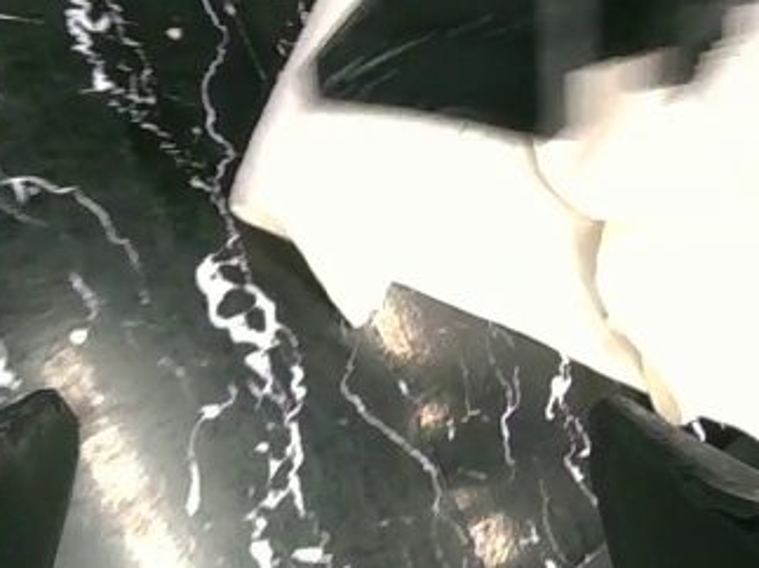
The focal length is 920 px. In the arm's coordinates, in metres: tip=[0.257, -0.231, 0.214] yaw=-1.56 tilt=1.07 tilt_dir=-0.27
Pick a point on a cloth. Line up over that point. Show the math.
Cloth: pixel (656, 242)
Going straight down, the gripper lands at: (82, 419)
Error right in the image ≈ 0.247 m
Error up in the image ≈ 0.085 m
Image right, in the arm's axes = (cos(yaw), sin(yaw)) = (cos(-1.56), sin(-1.56)) = (0.011, -1.000)
Image up, in the arm's axes = (-sin(yaw), cos(yaw)) = (1.000, 0.011)
Move = error right × image right + error up × image up = 0.247 × (0.011, -1.000) + 0.085 × (1.000, 0.011) = (0.088, -0.246) m
New position = tip + move = (0.257, -0.231) + (0.088, -0.246) = (0.345, -0.477) m
Distance to move = √(0.088² + (-0.246)²) = 0.261 m
Lined up before the move (within 0.02 m)? 0.261 ≥ 0.02, so no
